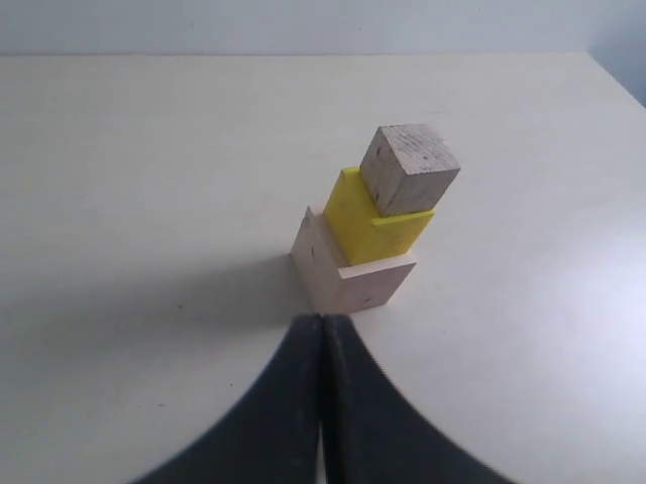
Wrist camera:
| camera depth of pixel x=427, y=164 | 35.7 centimetres |
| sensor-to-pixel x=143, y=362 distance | 40.8 centimetres |
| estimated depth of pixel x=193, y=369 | 41.4 centimetres |
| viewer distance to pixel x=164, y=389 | 39.9 centimetres |
